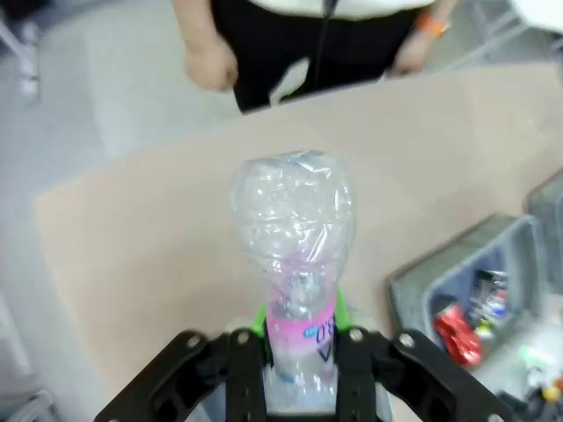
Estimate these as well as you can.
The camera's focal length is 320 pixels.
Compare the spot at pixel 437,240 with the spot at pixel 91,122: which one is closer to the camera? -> spot at pixel 437,240
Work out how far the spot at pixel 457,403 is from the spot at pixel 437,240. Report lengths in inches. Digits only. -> 17.8
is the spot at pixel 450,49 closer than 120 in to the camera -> yes
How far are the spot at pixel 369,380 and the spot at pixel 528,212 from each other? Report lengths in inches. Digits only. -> 25.1
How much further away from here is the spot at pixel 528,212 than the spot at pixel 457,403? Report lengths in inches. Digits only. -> 17.6
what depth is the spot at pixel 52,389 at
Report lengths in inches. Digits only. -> 42.7
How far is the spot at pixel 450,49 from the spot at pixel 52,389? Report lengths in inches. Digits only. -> 112.3
